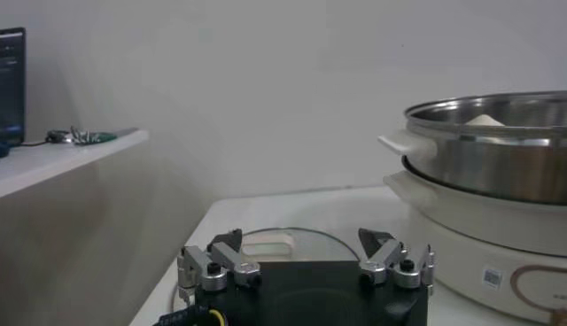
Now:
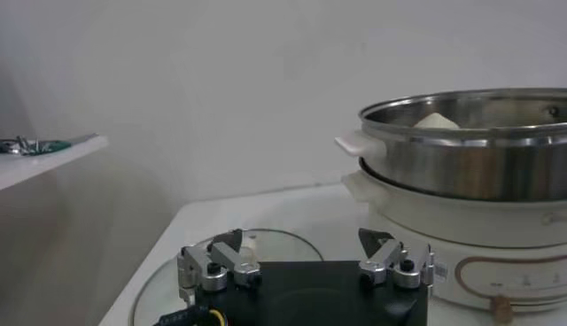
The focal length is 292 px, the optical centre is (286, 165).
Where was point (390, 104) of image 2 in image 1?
[436, 104]
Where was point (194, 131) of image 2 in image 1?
[230, 129]
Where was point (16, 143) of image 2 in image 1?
[69, 133]
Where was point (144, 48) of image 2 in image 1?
[187, 47]
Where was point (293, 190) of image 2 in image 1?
[325, 191]
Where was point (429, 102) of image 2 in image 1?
[478, 104]
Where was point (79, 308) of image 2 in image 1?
[112, 296]
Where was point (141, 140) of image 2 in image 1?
[179, 136]
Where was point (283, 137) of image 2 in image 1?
[318, 138]
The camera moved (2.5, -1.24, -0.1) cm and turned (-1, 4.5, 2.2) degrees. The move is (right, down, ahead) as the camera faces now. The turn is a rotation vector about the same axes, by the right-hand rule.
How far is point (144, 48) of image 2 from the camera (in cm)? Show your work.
Same point in image 1: (187, 47)
Lens distortion: small
Without the rotation = (187, 47) rotated by (1, -4.5, -2.2) degrees = (155, 42)
Parallax in x = 155 − 144 = 11 px
Pixels from centre = 155 − 286 = -131 px
Depth = (focal length × move right − pixels from centre × move ahead) ÷ parallax = (292 × 2.5 − (-131) × (-0.1)) ÷ 11 = (730 − 13.1) ÷ 11 = 716.9 ÷ 11 = 65.2 cm
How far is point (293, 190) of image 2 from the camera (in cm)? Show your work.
Same point in image 1: (325, 191)
Lens distortion: small
Without the rotation = (325, 191) rotated by (1, -4.5, -2.2) degrees = (303, 185)
Parallax in x = 303 − 293 = 10 px
Pixels from centre = 303 − 286 = 17 px
Depth = (focal length × move right − pixels from centre × move ahead) ÷ parallax = (292 × 2.5 − 17 × (-0.1)) ÷ 10 = (730 − (-1.7)) ÷ 10 = 731.7 ÷ 10 = 73.2 cm
